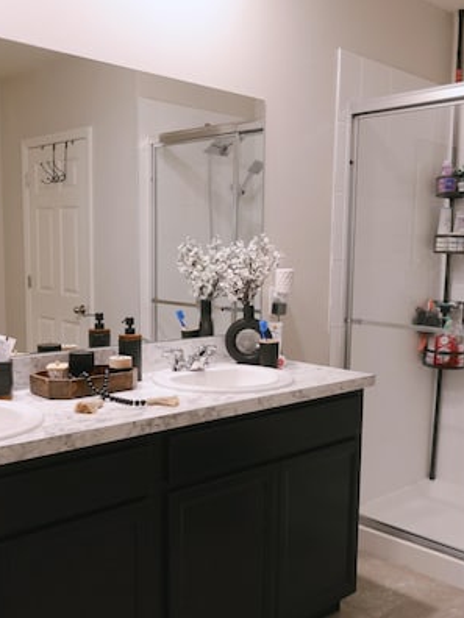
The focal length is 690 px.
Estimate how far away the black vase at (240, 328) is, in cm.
254.9
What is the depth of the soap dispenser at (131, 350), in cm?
224.0
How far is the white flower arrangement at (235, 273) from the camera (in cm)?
258.4
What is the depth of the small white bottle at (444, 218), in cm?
338.9
